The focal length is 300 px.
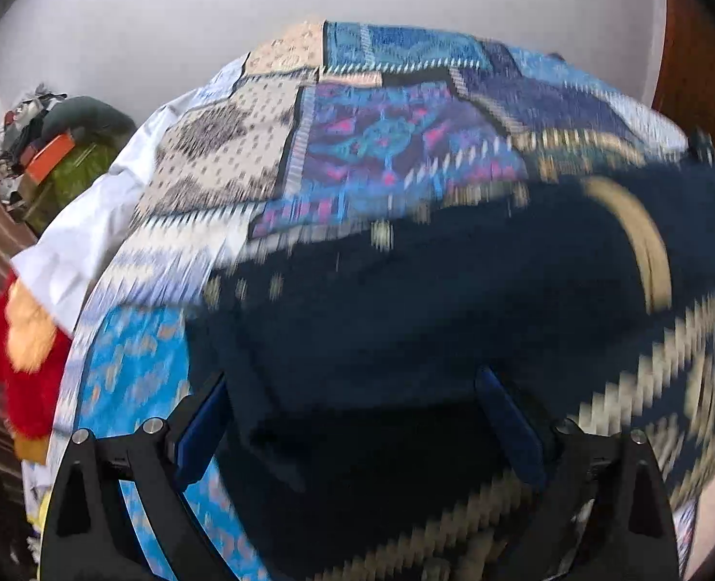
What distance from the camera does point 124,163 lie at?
1.193 feet

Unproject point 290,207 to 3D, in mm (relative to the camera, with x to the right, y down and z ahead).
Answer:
(-51, -63, 215)

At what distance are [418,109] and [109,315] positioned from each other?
385 mm

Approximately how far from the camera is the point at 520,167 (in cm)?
15.5

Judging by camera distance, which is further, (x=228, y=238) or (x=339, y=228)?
(x=228, y=238)

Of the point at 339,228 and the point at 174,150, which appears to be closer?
the point at 339,228

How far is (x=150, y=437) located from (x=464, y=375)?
0.109 meters

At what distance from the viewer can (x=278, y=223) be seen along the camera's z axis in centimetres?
20.7

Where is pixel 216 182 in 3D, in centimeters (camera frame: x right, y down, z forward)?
(-14.3, -10.8, 26.2)

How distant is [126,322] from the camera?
0.186m

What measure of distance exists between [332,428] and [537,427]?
0.074 meters

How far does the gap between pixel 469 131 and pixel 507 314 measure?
17.2 centimetres

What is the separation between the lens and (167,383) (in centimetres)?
17.3

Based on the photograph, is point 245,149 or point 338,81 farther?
point 338,81

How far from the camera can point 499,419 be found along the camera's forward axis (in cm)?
8.4

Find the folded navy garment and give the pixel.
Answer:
[407,309]

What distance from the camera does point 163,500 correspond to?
0.131ft

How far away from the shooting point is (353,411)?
0.352 feet
